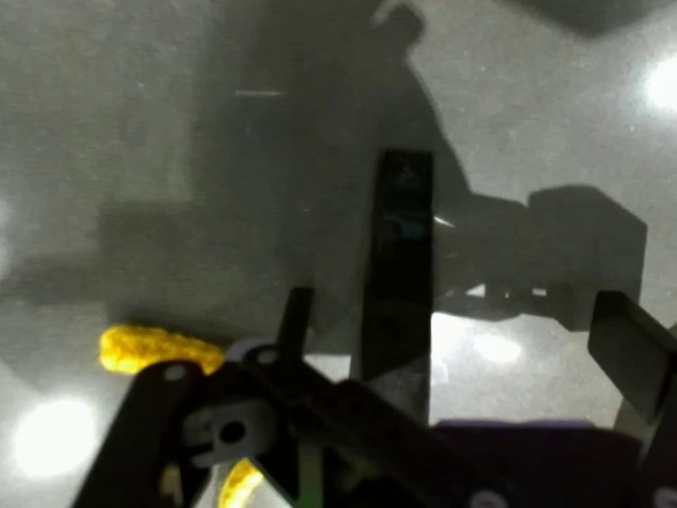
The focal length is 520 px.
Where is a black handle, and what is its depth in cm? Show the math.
Pixel: (399, 276)
Edges: (364, 283), (433, 286)
Apparent span = sqrt((433 - 364)^2 + (286 - 283)^2) = 69 px
Real span: about 2.1 cm
Depth = focal length * real span / apparent span = 520 * 2.1 / 69 = 15.8 cm
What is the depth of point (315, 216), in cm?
15.3
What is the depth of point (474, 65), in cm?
14.7
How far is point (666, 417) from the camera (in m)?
0.09
